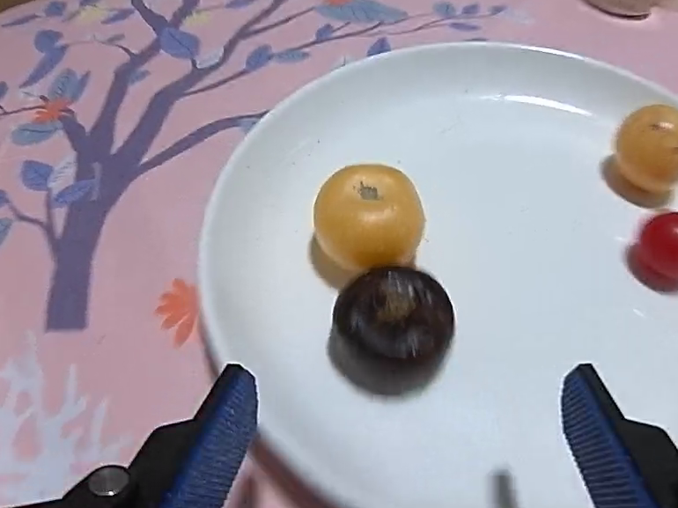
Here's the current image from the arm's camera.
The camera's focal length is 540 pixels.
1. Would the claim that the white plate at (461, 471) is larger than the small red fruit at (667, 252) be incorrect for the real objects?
no
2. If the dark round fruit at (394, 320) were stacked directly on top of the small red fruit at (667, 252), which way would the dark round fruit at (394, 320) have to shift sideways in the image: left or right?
right
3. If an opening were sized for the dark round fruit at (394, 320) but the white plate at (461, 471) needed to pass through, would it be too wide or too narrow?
too narrow
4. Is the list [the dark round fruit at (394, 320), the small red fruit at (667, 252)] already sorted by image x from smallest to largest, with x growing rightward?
yes
